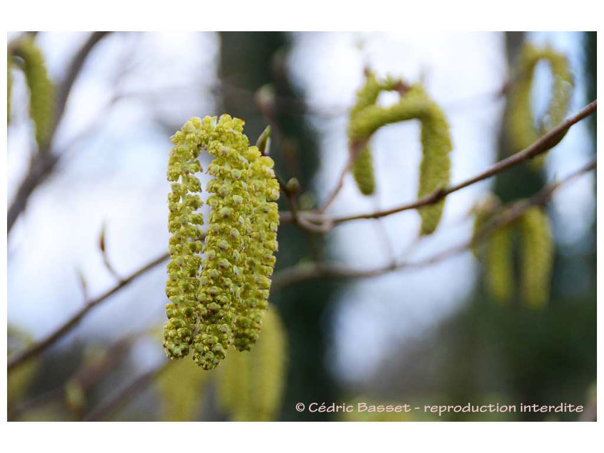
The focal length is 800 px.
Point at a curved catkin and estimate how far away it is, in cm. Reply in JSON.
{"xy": [224, 240], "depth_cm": 15.4}
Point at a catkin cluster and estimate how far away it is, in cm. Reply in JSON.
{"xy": [224, 245], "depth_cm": 15.3}
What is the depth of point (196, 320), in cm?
15.6
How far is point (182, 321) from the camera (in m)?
0.154
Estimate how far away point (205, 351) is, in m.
0.152
